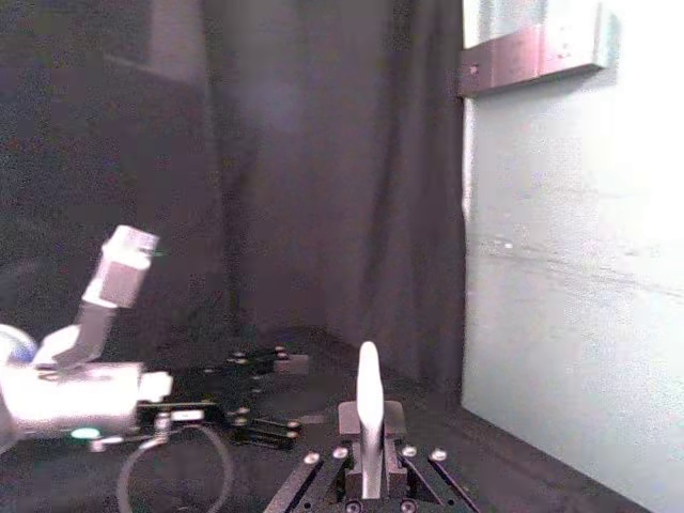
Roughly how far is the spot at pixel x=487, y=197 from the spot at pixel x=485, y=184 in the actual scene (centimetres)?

about 2.5 centimetres

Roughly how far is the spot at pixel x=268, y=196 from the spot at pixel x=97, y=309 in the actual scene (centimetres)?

about 48.0 centimetres

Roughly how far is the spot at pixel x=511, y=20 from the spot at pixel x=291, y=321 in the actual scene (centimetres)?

about 64.9 centimetres

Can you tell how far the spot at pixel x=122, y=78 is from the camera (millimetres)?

about 611 millimetres

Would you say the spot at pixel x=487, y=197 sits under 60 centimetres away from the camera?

no

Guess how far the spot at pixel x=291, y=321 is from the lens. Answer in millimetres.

about 799 millimetres

